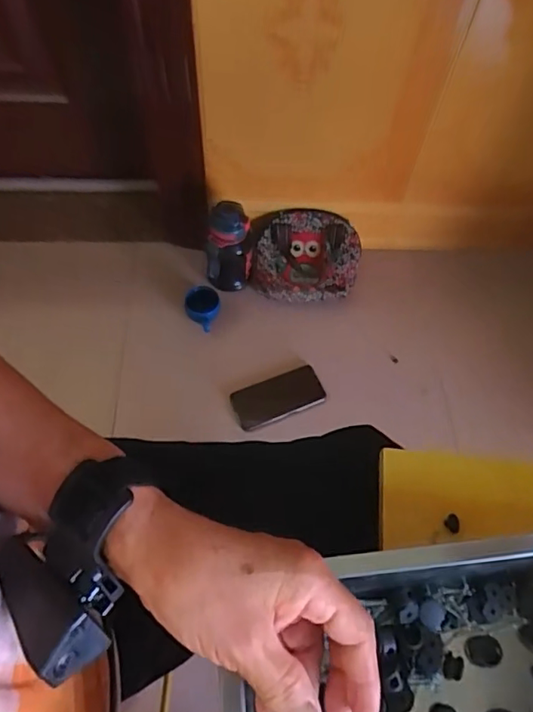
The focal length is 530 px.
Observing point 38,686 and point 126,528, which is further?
point 38,686

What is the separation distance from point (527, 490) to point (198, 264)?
32.70 inches

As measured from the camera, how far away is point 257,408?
959mm

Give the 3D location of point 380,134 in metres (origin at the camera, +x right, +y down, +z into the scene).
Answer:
(0.205, -0.399, 0.914)

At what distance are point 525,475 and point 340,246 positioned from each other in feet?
2.38

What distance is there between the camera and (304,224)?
1.02 metres

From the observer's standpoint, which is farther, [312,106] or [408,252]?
[408,252]

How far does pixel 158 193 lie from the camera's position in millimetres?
1174

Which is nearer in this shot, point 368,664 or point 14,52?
point 368,664

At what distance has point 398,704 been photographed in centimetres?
31.9

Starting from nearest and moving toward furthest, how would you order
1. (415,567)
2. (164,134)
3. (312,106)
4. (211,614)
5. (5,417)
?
1. (211,614)
2. (5,417)
3. (415,567)
4. (312,106)
5. (164,134)

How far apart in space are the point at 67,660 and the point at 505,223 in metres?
1.09

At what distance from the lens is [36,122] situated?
1.04 metres

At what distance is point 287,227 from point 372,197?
0.18m

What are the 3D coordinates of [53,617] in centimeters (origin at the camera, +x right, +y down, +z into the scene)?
(-9.6, 11.7, 25.4)

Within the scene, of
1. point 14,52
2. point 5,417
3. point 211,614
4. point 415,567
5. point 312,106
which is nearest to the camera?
point 211,614

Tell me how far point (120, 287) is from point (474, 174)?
2.415 feet

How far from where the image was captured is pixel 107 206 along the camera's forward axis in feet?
3.93

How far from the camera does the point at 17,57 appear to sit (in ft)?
3.09

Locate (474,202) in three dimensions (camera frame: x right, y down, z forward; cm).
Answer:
(42.7, -31.5, 104.5)

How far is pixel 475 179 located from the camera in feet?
3.32

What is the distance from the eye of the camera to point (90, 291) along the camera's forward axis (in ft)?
3.46

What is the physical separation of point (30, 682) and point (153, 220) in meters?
1.05
